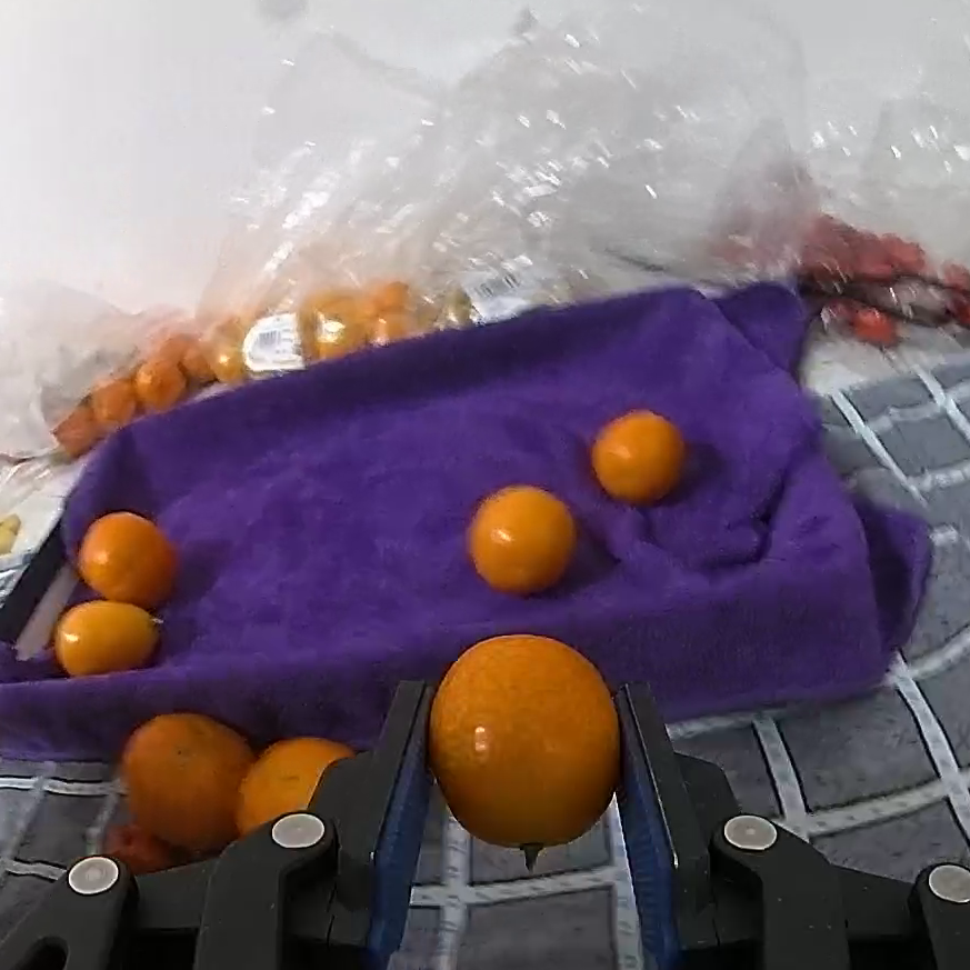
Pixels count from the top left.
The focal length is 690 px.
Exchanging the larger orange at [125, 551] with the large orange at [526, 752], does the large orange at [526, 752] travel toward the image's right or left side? left
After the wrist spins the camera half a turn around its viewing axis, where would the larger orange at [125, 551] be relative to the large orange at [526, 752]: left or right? right
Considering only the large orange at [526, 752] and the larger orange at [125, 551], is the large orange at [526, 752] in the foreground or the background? the foreground
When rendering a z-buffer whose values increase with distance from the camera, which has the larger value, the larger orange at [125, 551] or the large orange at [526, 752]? the larger orange
